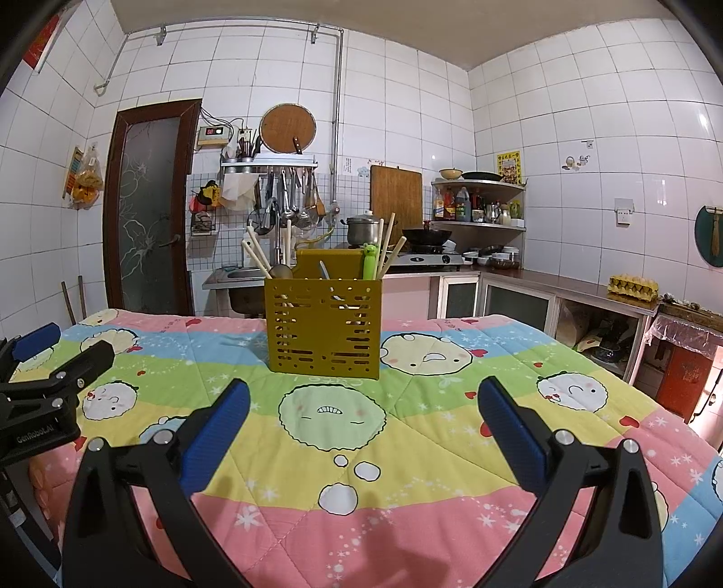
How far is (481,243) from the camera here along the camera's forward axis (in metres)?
2.22

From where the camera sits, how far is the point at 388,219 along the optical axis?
190.0cm

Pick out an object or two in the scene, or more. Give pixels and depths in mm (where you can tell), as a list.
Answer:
- yellow slotted utensil holder [324, 328]: 349 mm
- cartoon-print quilt [407, 434]: 237 mm
- metal spoon [281, 272]
- green frog-topped utensil [369, 261]: 397 mm

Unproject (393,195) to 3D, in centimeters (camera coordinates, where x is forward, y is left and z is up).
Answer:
(188.5, -22.0, 72.4)

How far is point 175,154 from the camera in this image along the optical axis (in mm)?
1265

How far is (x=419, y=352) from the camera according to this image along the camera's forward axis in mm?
417

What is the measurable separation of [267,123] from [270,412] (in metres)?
1.75

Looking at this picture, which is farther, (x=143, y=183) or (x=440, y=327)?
(x=143, y=183)

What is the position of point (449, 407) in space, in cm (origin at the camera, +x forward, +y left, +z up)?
(27.3, -9.4, -11.8)

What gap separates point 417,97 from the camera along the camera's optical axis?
182.1cm

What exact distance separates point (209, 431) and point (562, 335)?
5.062ft

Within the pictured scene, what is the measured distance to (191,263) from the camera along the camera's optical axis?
146.1 centimetres

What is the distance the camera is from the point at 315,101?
153.7 centimetres

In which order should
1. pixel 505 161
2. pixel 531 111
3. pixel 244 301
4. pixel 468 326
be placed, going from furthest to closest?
1. pixel 505 161
2. pixel 531 111
3. pixel 244 301
4. pixel 468 326

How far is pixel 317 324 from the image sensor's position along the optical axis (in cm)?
34.8

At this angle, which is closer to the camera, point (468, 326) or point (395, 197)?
point (468, 326)

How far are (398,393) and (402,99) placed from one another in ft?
7.35

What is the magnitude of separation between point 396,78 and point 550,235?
1693 mm
